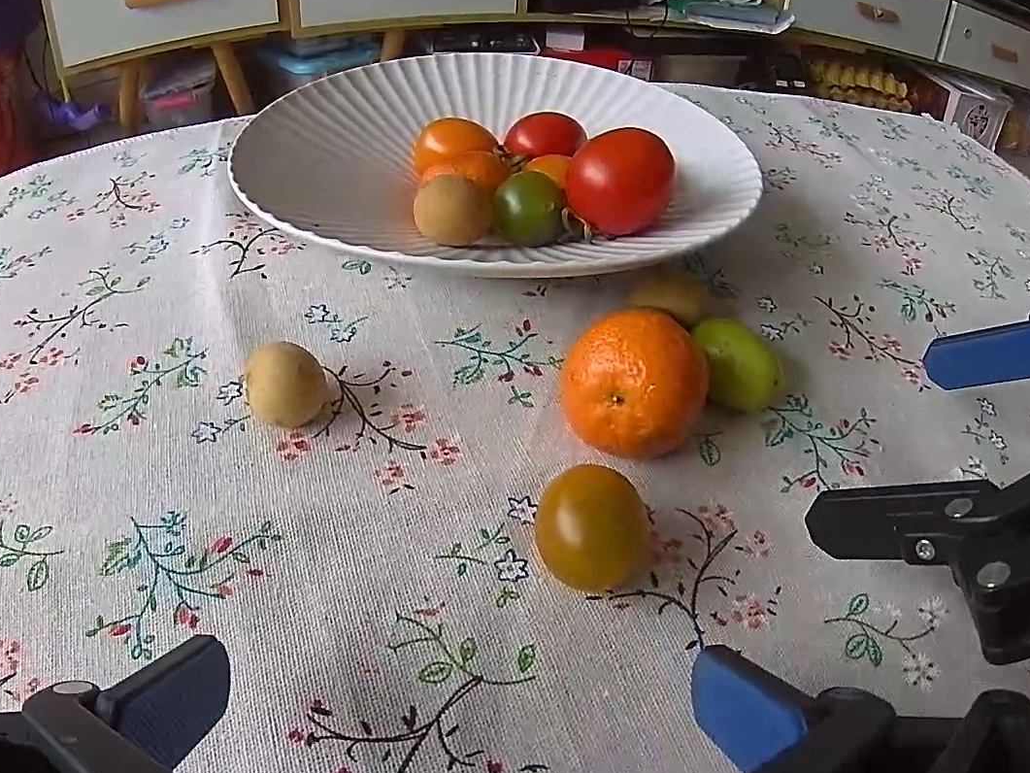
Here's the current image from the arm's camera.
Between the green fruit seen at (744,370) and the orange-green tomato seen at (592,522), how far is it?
Around 8.1 cm, point to point.
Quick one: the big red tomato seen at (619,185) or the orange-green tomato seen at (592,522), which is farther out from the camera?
The big red tomato is deeper.
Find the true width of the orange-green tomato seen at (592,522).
Probably around 2.8 cm.
